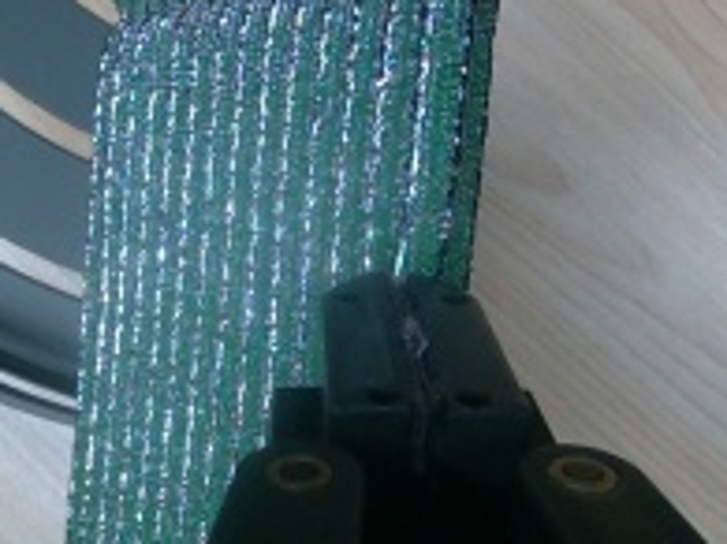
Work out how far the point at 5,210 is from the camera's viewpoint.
Roughly 242 millimeters
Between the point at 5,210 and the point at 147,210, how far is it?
Roughly 93 millimeters
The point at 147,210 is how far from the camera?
Roughly 173 millimeters
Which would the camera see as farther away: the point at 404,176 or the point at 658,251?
The point at 658,251
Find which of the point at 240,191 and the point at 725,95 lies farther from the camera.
The point at 725,95
